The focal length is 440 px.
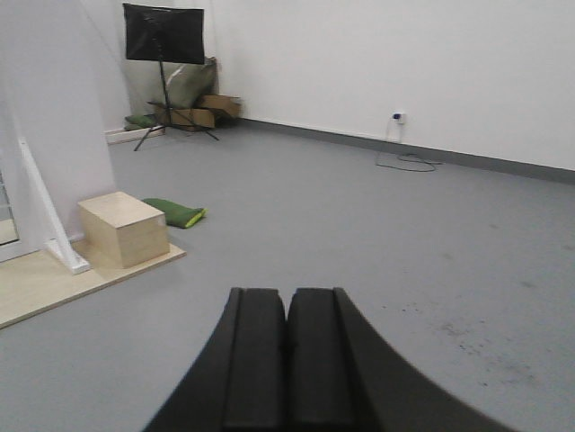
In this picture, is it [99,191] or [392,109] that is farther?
[392,109]

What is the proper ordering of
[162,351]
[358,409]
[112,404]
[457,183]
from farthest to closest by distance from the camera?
1. [457,183]
2. [162,351]
3. [112,404]
4. [358,409]

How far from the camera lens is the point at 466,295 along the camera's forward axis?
5.810 ft

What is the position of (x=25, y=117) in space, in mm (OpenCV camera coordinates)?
(-1190, -377, 2073)

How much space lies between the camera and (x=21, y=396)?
1.34 m

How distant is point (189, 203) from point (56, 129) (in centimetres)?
89.7

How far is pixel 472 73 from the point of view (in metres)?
3.10

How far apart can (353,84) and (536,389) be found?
294.0 centimetres

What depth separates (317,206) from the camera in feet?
8.89

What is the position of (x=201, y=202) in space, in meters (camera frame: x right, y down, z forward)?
(-0.531, 0.016, 2.847)

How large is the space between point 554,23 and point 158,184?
9.000 feet

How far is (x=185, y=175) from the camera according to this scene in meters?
3.40

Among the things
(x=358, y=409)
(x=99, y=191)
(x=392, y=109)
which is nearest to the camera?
(x=358, y=409)

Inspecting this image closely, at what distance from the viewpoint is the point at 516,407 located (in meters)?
1.25

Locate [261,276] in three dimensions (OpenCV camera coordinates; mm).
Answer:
(-101, 339, 1955)

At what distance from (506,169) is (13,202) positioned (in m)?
3.02

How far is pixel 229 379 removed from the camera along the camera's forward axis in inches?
3.65

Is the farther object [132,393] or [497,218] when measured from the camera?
[497,218]

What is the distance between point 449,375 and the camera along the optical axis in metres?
1.37

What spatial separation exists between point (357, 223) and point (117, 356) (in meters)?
1.41

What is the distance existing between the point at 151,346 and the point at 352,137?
2887 millimetres

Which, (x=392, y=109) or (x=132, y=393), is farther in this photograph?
(x=392, y=109)

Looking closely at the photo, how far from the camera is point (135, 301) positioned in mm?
1802
